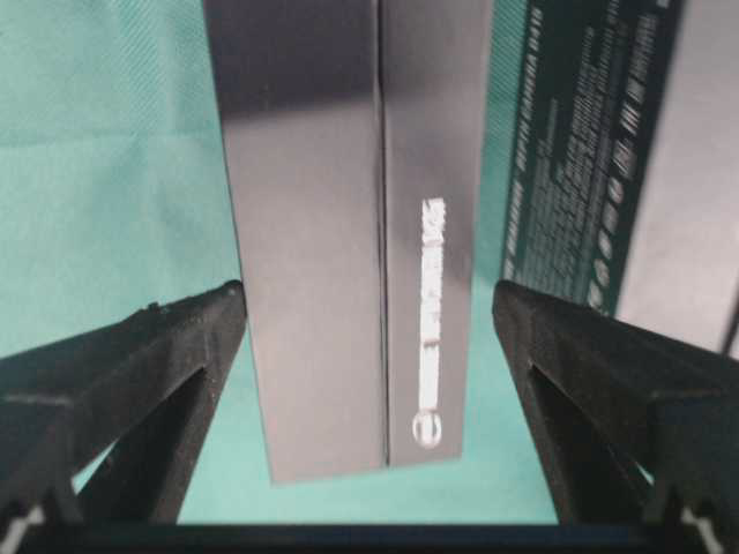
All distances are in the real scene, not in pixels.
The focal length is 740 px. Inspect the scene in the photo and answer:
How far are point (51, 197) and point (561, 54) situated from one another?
162 mm

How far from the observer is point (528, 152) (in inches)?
9.30

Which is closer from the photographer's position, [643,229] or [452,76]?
[452,76]

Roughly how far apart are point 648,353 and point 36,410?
85 mm

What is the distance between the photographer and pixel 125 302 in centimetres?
26.2

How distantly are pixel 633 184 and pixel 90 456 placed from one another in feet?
0.42

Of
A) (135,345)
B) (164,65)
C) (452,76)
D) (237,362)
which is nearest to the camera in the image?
(135,345)

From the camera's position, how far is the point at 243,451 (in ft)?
1.02

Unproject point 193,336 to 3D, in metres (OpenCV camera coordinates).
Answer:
(-0.030, 0.012, 0.135)

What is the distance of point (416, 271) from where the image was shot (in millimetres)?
161

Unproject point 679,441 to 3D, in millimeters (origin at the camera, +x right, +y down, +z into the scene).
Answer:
(38, 20, 87)

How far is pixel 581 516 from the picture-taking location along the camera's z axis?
0.392ft

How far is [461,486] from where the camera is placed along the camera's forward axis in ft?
1.13

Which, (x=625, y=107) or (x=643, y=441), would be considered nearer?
(x=643, y=441)

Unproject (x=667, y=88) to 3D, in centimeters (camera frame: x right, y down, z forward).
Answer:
(6.4, -3.8, 15.1)

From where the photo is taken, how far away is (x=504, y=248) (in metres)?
0.27

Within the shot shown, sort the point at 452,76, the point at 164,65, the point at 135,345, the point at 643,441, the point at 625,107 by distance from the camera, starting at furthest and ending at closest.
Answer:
1. the point at 164,65
2. the point at 625,107
3. the point at 452,76
4. the point at 135,345
5. the point at 643,441

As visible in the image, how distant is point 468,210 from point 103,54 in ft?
0.40

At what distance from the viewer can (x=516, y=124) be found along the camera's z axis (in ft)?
0.81

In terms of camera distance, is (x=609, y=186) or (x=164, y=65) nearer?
(x=609, y=186)

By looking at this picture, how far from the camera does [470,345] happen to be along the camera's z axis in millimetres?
299

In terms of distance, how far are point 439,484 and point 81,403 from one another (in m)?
0.27

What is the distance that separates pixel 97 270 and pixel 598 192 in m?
0.17
